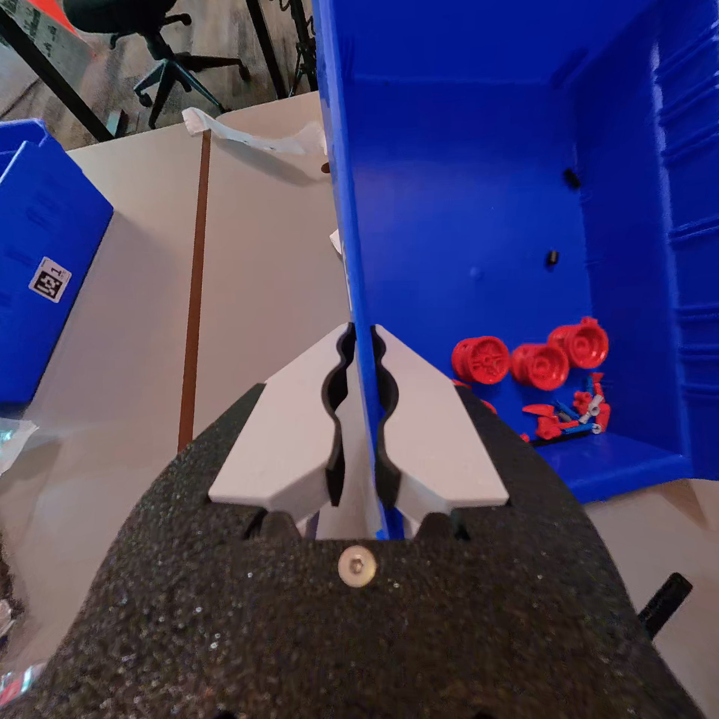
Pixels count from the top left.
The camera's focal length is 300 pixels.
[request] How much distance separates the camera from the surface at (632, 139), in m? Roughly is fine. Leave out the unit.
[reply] 0.19
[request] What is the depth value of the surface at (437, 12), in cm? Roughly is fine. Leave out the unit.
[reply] 17
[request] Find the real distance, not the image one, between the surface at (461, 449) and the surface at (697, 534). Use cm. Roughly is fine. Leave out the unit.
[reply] 26
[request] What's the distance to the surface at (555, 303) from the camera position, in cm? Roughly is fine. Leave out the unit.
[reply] 22
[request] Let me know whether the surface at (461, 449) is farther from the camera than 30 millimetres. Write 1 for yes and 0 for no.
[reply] 1
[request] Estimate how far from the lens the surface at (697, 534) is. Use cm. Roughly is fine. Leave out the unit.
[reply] 20
